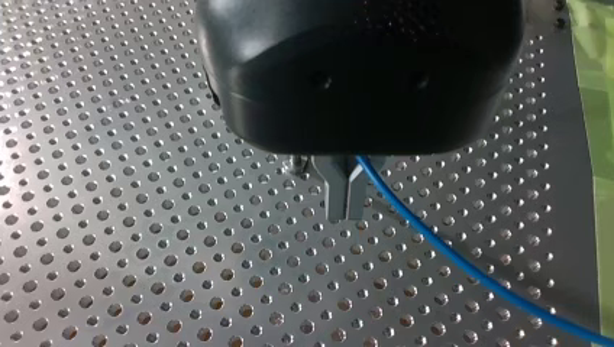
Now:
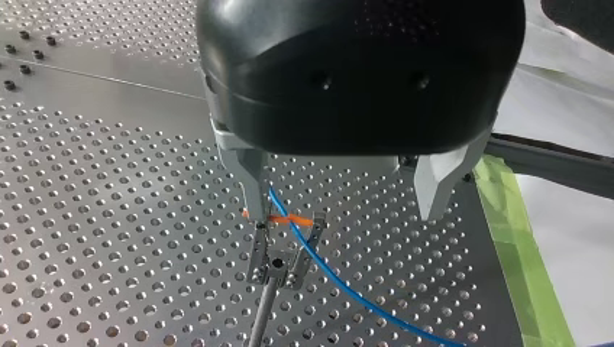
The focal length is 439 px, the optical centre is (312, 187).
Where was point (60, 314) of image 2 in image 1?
[134, 120]
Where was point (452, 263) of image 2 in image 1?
[523, 105]
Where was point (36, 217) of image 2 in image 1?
[119, 47]
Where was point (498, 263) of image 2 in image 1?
[581, 109]
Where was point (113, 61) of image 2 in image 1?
out of view
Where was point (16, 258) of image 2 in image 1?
[102, 77]
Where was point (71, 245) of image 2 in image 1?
[146, 69]
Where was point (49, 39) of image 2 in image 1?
out of view
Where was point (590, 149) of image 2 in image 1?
out of view
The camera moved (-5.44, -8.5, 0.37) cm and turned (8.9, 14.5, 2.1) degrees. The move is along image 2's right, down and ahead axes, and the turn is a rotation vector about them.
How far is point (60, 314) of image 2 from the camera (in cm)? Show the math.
Same point in image 1: (134, 120)
Lens distortion: small
Without the rotation = (134, 120) rotated by (-8.9, -14.5, -2.1) degrees = (-12, 194)
Shift in y = 194 - 314 = -120 px
Pixels from centre = 194 - 187 = 7 px
Depth = (focal length * move down - pixels from centre * move ahead) / shift = (439 * (-8.5) - 7 * 0.37) / (-120) = (-3731.5 - 2.59) / (-120) = -3734.09 / (-120) = 31.1 cm
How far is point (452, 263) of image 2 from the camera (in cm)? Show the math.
Same point in image 1: (523, 105)
Lens distortion: small
Without the rotation = (523, 105) rotated by (-8.9, -14.5, -2.1) degrees = (395, 173)
Shift in y = 173 - 263 = -90 px
Pixels from centre = 173 - 187 = -14 px
Depth = (focal length * move down - pixels from centre * move ahead) / shift = (439 * (-8.5) - (-14) * 0.37) / (-90) = (-3731.5 - (-5.18)) / (-90) = -3726.32 / (-90) = 41.4 cm
